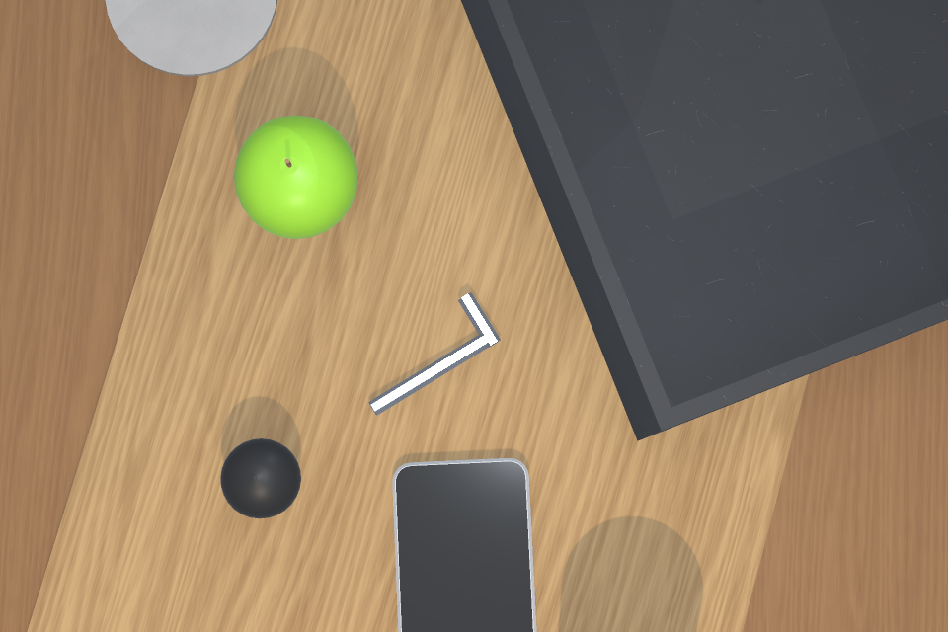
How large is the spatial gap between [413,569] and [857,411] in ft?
0.85

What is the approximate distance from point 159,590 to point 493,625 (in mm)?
183

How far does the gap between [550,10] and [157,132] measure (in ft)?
0.77

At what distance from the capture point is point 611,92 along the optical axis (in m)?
0.91

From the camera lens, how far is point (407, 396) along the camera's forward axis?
2.900 feet

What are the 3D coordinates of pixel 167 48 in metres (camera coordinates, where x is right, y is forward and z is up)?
(-0.173, 0.908, 0.151)

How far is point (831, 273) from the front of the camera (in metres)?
0.89

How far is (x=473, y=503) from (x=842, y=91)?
1.017ft

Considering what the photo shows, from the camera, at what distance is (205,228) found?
0.90 m

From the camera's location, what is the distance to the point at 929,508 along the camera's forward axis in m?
0.88

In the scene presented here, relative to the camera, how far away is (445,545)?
2.855ft

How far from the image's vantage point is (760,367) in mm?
886

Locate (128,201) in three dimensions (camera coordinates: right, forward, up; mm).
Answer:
(-194, 905, 64)

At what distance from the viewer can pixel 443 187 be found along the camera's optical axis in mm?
902
